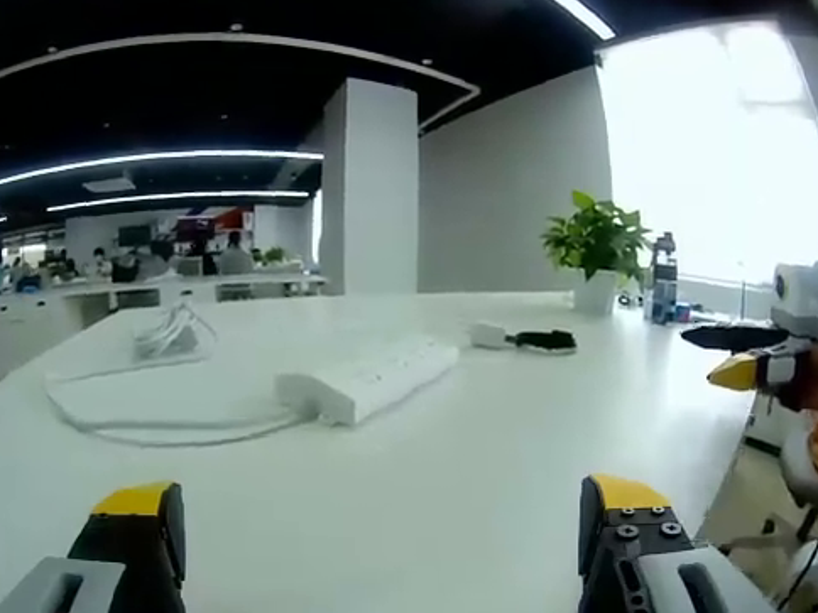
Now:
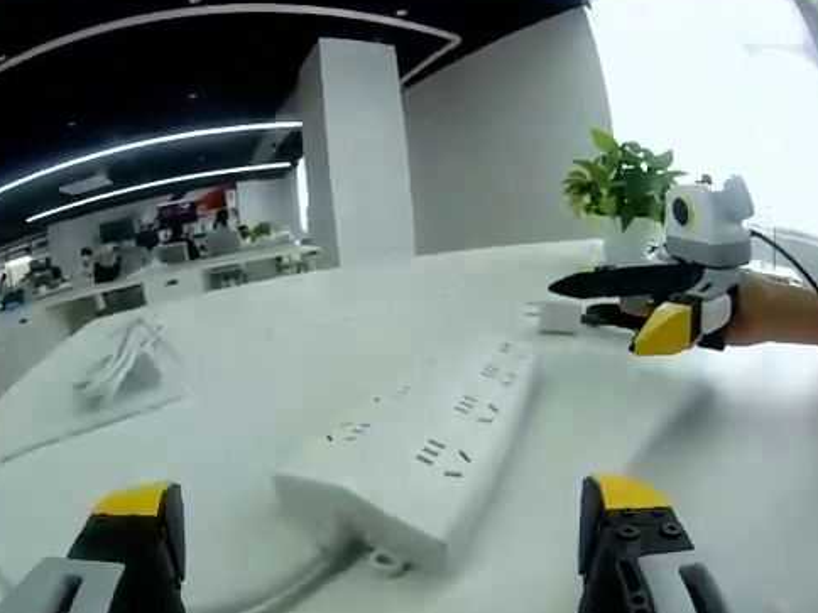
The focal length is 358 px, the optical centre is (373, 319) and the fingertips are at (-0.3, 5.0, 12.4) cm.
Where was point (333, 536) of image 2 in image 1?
[303, 407]
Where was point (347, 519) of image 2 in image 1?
[310, 398]
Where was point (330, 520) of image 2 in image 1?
[300, 400]
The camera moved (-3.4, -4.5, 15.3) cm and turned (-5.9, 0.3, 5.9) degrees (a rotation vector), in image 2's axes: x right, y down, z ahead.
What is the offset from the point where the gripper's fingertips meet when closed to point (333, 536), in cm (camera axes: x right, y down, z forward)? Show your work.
Same point in image 1: (303, 407)
Lens distortion: too large to triangulate
Depth ≈ 13.2 cm
Right of the camera ≈ -1.7 cm
Down from the camera ≈ 9.3 cm
From the fingertips = (right, down, depth) - fingertips = (-1.7, 9.3, 13.2) - (-0.3, 5.0, 12.4) = (-1.4, 4.3, 0.8) cm
Between the fingers? no
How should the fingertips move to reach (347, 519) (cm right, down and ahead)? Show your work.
Same point in image 1: (310, 398)
Lens distortion: too large to triangulate
Depth ≈ 13.2 cm
Right of the camera ≈ -1.1 cm
Down from the camera ≈ 8.3 cm
From the fingertips = (right, down, depth) - fingertips = (-1.1, 8.3, 13.2) - (-0.3, 5.0, 12.4) = (-0.8, 3.3, 0.8) cm
Between the fingers? no
